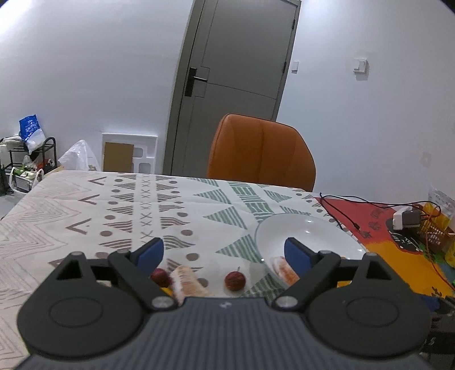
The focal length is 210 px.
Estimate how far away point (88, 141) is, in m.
1.421
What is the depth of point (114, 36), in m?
1.117
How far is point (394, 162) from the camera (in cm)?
70.7
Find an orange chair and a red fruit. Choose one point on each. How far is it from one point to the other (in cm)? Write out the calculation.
Orange chair: pixel (261, 153), depth ≈ 82.3 cm
Red fruit: pixel (234, 281), depth ≈ 23.6 cm
Difference across the image ≈ 28.5 cm
Depth difference = 82.3 - 23.6 = 58.7 cm
Distance = √(difference across the image² + depth difference²) = √(28.5² + 58.7²) = 65.3 cm
